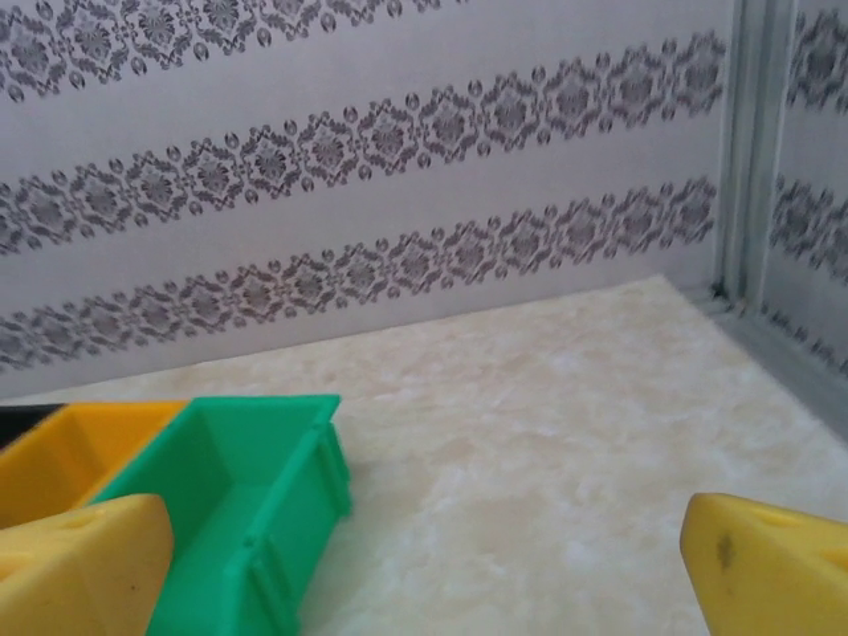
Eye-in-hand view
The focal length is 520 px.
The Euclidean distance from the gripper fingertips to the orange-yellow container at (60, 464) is 423 millimeters.
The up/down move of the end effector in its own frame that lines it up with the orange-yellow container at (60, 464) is 200 millimeters down.
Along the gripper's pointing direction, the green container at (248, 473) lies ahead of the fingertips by 235 millimeters.
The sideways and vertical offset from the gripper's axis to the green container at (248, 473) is 132 millimeters left and 200 millimeters down.
